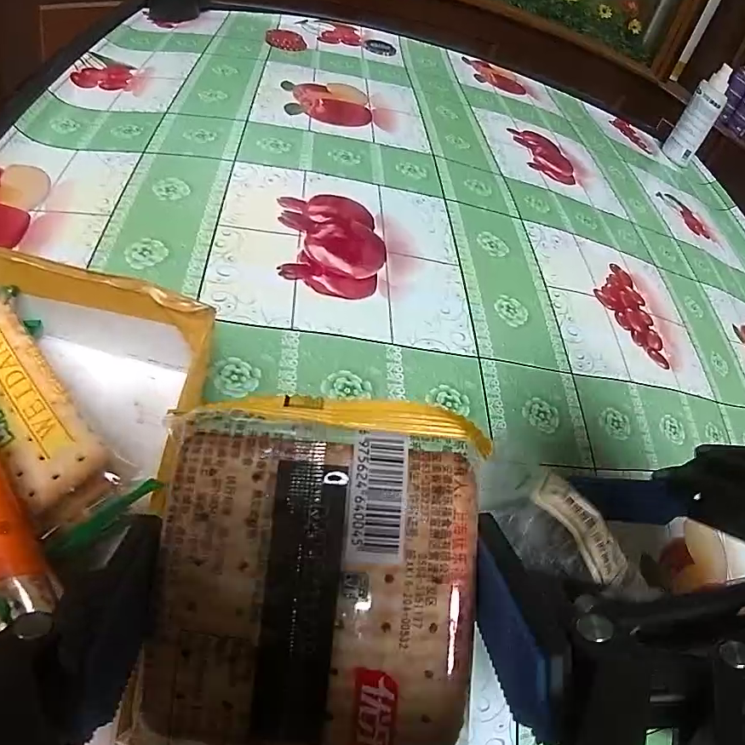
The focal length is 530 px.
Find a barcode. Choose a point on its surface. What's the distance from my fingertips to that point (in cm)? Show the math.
Where the fingertips would meet: at (310, 527), depth ≈ 13.1 cm
Barcode: at (381, 453), depth ≈ 10.9 cm
Ahead = object depth − fingertip depth = 10.9 − 13.1 = -2.2 cm
Right of the fingertips ≈ 1.5 cm
Down from the fingertips ≈ -2.2 cm
Distance = √(ahead² + right² + down²) = √((-2.2)² + 1.5² + (-2.2)²) = 3.5 cm
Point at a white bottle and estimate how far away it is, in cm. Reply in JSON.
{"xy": [702, 111], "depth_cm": 46.6}
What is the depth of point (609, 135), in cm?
50.6
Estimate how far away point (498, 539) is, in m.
0.102
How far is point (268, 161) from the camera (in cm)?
31.3
